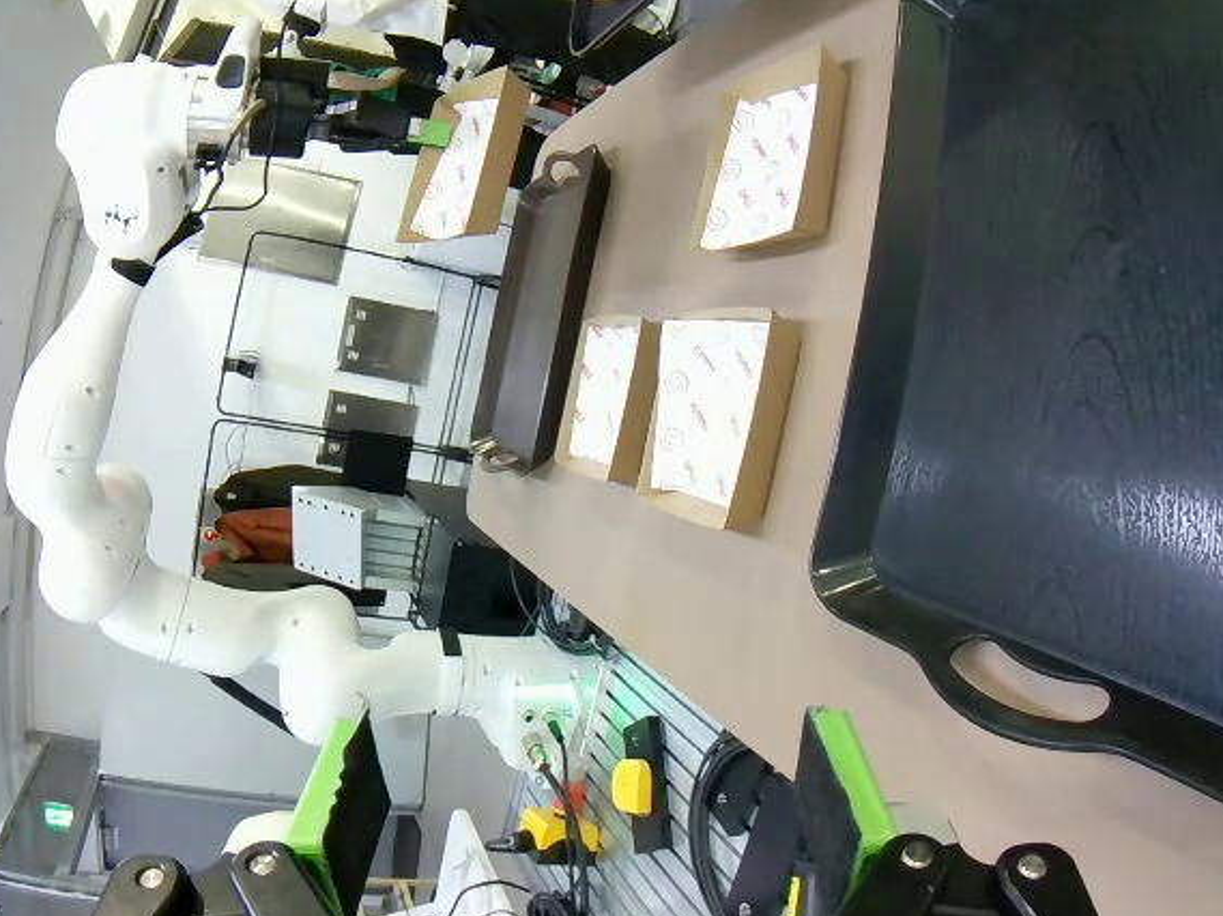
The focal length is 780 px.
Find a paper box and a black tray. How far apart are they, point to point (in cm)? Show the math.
Paper box: pixel (463, 179), depth ≈ 57.8 cm
Black tray: pixel (506, 426), depth ≈ 101.8 cm
Gap in the image plane ≈ 15.0 cm
Depth gap = 101.8 − 57.8 = 44.0 cm
Distance = √(gap in the image plane² + depth gap²) = √(15.0² + 44.0²) = 46.5 cm
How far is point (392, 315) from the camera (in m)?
4.25
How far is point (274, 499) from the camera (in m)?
4.07
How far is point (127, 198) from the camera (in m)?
0.55
